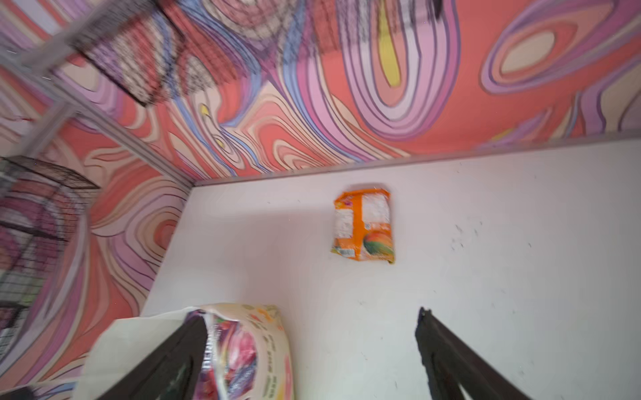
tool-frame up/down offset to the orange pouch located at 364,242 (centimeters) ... down by 19.0
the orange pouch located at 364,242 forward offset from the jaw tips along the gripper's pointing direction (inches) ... 12.0
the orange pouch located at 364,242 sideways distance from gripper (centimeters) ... right by 11.7
